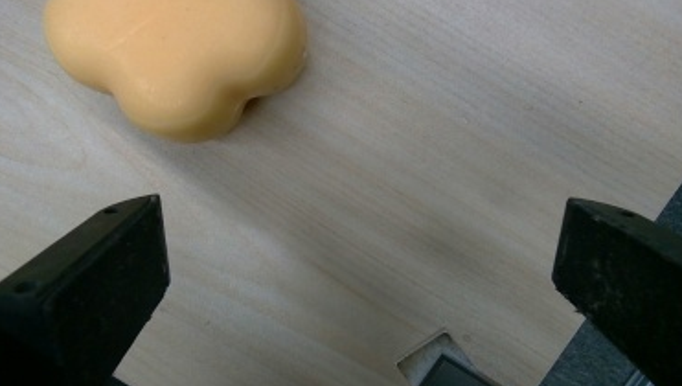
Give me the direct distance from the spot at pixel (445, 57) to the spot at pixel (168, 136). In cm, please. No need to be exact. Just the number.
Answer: 8
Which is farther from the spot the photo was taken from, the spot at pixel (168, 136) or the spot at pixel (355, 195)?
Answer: spot at pixel (355, 195)
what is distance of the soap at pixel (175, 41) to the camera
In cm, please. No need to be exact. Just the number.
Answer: 9
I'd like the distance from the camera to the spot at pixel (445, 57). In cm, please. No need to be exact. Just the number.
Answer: 12
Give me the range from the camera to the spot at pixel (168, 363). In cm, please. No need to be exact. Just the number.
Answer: 13
